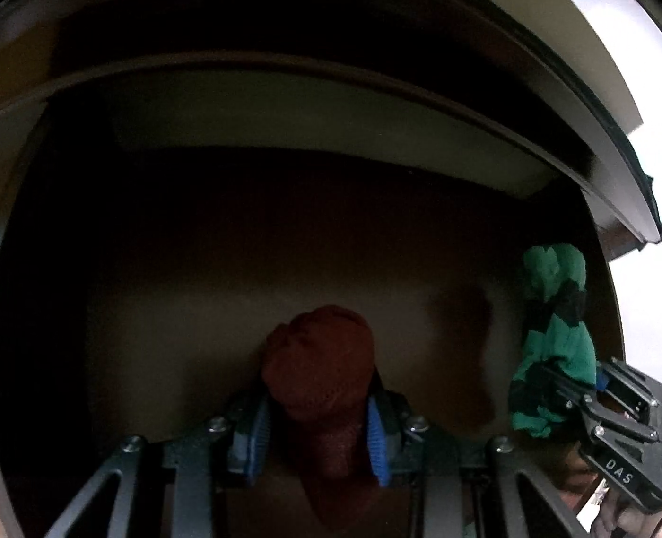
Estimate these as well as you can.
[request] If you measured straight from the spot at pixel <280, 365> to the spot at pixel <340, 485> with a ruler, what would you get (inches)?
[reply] Around 2.1 in.
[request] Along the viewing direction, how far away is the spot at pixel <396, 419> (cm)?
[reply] It's roughly 7.7 cm from the lens.
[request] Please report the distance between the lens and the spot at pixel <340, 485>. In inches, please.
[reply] I'd estimate 3.3 in.
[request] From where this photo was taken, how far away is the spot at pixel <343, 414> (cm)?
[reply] 8.2 cm.
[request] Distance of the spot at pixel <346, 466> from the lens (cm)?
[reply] It's about 8.3 cm away.
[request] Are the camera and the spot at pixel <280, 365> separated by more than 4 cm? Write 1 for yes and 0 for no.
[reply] 1
